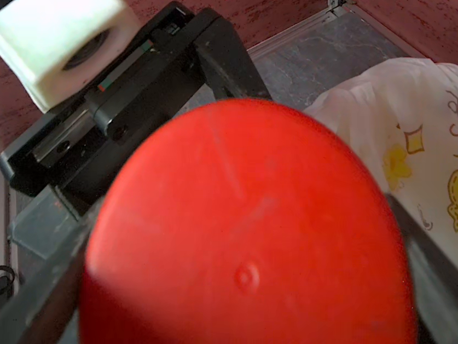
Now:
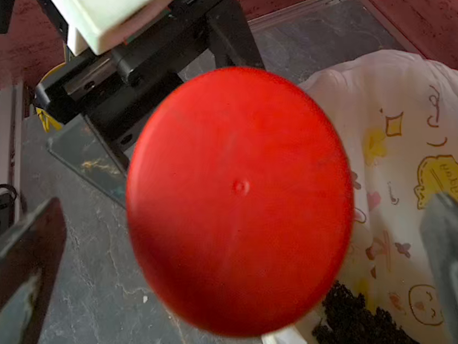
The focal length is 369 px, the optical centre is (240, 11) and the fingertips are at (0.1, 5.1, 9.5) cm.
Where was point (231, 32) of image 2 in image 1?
[225, 59]
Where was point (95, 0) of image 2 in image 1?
[27, 36]
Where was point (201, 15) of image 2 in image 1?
[187, 44]
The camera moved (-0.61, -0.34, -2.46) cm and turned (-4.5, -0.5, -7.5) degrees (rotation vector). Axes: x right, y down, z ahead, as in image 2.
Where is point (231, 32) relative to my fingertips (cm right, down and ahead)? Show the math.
Match in image 1: (225, 59)
Lens distortion: small
With the camera's turn undone = (225, 59) rotated by (4.5, 0.5, 7.5) degrees = (224, 28)
Shift in x = 224 - 231 = -7 px, too small to triangulate
Estimated depth ≈ 19.7 cm
Right of the camera = (x - centre x) * depth / focal length = (231 - 240) * 19.7 / 369 = -0.5 cm
Down from the camera = (y - centre y) * depth / focal length = (32 - 11) * 19.7 / 369 = 1.1 cm
Offset = (right, down, depth) - fingertips = (-0.5, 1.1, 19.7) - (0.1, 5.1, 9.5) = (-0.6, -4.0, 10.2) cm
Would the fingertips close on that exact spot? no
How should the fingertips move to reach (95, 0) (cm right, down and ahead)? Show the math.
Match in image 1: (27, 36)
Lens distortion: small
With the camera's turn undone = (27, 36) rotated by (4.5, 0.5, 7.5) degrees = (32, -21)
Shift in x = 32 - 95 = -63 px
Pixels from centre = 32 - 240 = -208 px
Depth = (focal length * move right - pixels from centre * move ahead) / shift = (369 * (-0.61) - (-208) * (-2.46)) / (-63) = (-225.09 - 511.68) / (-63) = -736.77 / (-63) = 11.7 cm
Right of the camera = (x - centre x) * depth / focal length = (95 - 240) * 11.7 / 369 = -4.6 cm
Down from the camera = (y - centre y) * depth / focal length = (0 - 11) * 11.7 / 369 = -0.3 cm
Offset = (right, down, depth) - fingertips = (-4.6, -0.3, 11.7) - (0.1, 5.1, 9.5) = (-4.7, -5.4, 2.2) cm
Would the fingertips close on that exact spot? no
